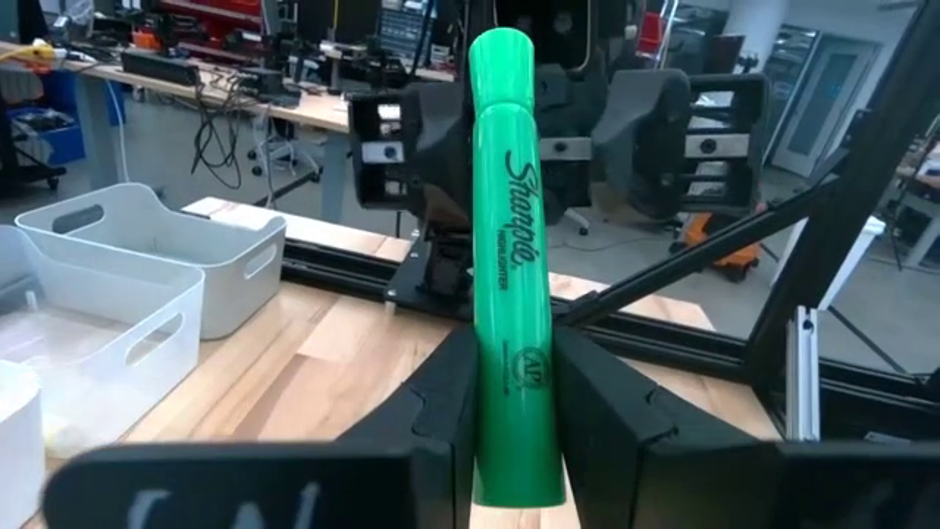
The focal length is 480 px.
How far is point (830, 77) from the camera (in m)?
4.00
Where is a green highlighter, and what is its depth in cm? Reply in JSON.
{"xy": [520, 482], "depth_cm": 8.9}
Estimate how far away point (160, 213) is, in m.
0.52
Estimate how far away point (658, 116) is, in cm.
18.4
